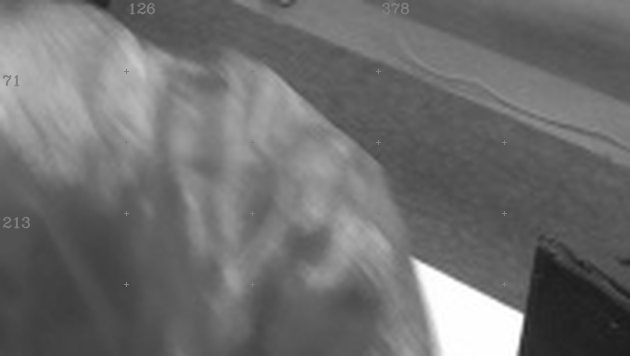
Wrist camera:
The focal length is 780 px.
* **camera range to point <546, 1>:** 1.99 metres
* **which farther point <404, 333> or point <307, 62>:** point <307, 62>
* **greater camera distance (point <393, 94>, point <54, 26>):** point <393, 94>
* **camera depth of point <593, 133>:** 1.64 metres
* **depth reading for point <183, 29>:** 1.71 metres
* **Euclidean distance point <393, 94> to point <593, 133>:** 0.39 metres
